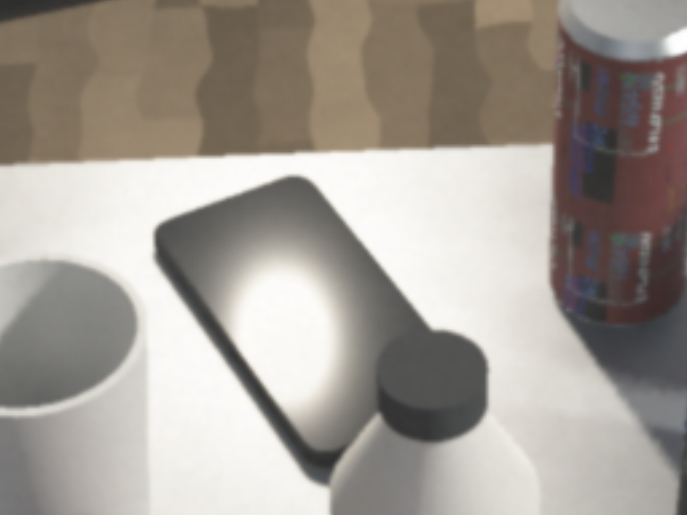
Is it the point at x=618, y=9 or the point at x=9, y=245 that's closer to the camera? the point at x=618, y=9
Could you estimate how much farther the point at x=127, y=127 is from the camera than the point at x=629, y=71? about 59.6 inches
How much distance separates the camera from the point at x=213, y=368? about 32.4 inches
